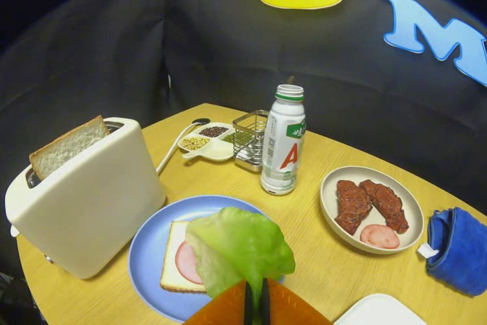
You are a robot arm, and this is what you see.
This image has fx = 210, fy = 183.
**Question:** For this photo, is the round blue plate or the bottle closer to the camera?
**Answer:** round blue plate

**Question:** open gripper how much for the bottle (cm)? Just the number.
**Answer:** 6.4

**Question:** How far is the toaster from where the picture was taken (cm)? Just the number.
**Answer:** 22.3

